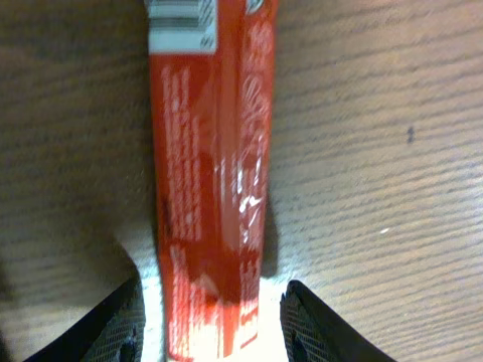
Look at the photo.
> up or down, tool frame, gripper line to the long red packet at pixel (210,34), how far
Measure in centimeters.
Up 7 cm
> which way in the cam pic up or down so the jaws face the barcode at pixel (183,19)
Up
